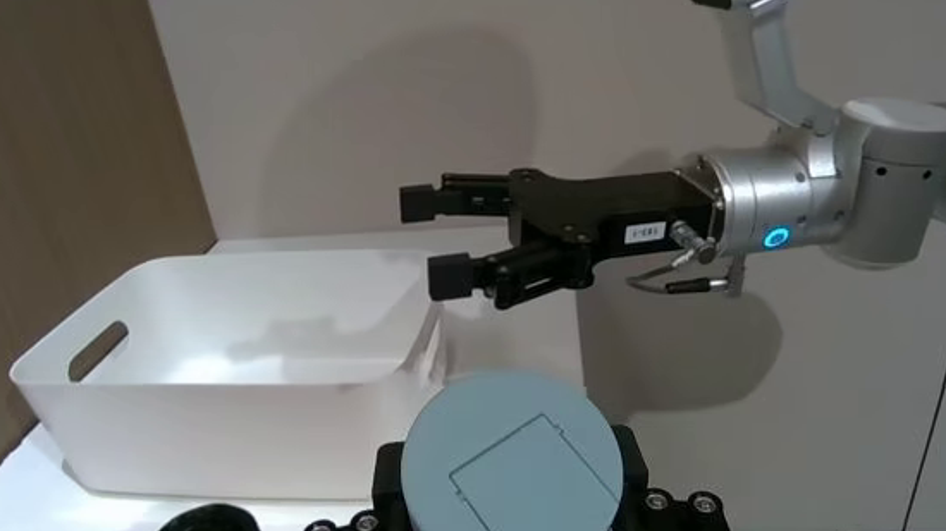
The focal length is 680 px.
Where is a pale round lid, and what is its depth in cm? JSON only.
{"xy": [513, 459], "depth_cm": 15.8}
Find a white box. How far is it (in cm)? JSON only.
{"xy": [264, 370], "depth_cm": 65.7}
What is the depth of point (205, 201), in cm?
92.2
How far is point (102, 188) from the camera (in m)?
0.716
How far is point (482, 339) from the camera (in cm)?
68.4
